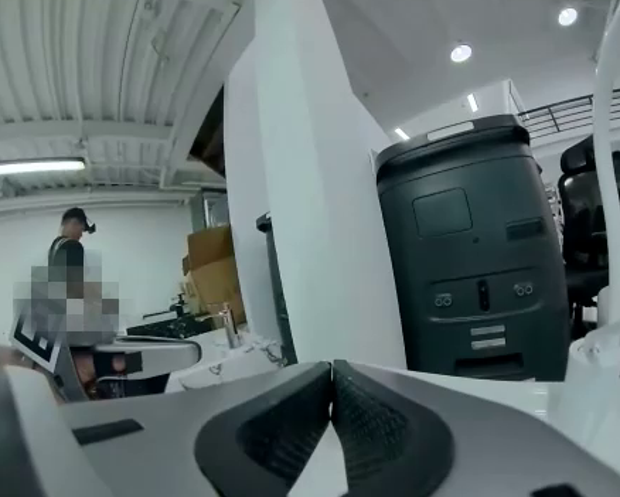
<question>How far into the scene is pixel (469, 163), counting from the camera, in mm?</question>
<answer>478mm</answer>
<question>How far away from the viewer does pixel (520, 347) sit, in mm?</question>
<answer>398mm</answer>
<question>How far is pixel (358, 281) from where the picture was taken, in mm?</question>
<answer>491mm</answer>
<question>Who is nearer to the camera, pixel (251, 208) or pixel (497, 298)?</question>
<answer>pixel (497, 298)</answer>
